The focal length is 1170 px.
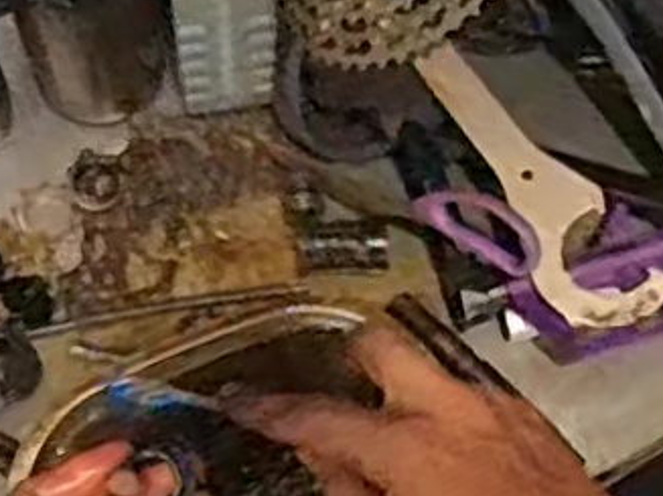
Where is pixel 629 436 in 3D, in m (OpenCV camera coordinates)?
(0.153, 0.096, 0.605)

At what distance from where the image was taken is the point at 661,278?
0.597 meters

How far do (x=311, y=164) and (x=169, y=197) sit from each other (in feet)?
0.273

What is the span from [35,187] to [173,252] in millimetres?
87

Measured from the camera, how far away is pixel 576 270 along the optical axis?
2.043ft

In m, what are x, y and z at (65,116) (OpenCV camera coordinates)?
(-0.154, -0.077, 0.676)

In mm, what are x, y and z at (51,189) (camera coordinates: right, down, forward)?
(-159, -34, 660)

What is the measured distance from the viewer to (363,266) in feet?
2.064

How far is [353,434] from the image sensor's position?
453 millimetres

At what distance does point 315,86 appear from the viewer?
2.175 feet

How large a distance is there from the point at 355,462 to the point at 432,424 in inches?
1.31

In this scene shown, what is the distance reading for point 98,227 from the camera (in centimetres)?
65.7

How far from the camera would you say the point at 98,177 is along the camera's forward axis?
0.667m

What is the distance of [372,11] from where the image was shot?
639 millimetres

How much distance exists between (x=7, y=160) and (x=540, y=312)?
1.015 ft

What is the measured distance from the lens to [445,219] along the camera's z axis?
23.95 inches

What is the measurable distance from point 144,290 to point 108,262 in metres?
0.027

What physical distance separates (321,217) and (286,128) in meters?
0.057
